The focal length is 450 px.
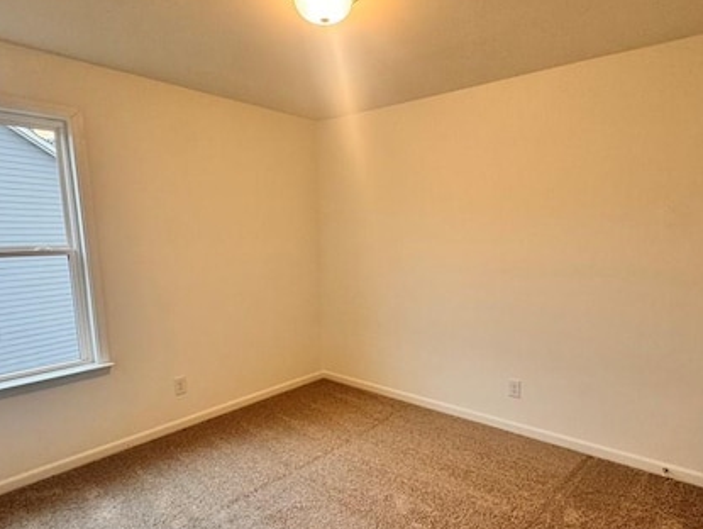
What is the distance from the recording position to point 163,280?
3.17m

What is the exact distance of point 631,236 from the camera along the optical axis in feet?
8.17

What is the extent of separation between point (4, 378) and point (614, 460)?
354cm

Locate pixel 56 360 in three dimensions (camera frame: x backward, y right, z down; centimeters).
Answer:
(-274, -173, 58)

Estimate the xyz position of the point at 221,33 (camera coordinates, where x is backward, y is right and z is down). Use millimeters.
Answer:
(-2357, -619, -1104)

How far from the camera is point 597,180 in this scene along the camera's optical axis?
260 cm

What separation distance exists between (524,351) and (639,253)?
36.9 inches

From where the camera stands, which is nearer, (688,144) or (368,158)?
(688,144)

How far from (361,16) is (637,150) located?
5.31ft

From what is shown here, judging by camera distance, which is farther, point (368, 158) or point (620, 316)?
point (368, 158)

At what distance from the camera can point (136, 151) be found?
3.01 metres

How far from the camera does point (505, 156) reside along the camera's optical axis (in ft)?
9.81

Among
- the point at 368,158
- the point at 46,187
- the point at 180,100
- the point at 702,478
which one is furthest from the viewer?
the point at 368,158

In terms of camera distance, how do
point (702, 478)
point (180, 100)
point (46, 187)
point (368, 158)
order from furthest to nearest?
point (368, 158), point (180, 100), point (46, 187), point (702, 478)

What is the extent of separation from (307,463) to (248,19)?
2391 millimetres

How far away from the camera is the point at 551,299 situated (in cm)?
282

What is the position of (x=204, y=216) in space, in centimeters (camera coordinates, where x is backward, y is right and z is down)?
(-337, -104, -32)

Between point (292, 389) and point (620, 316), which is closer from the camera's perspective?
point (620, 316)

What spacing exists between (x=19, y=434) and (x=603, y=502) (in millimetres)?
3185

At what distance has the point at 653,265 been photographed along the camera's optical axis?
2.41 m

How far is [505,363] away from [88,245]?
2.77 meters

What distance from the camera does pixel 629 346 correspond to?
8.24ft

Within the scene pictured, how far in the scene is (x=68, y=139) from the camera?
2.73 meters
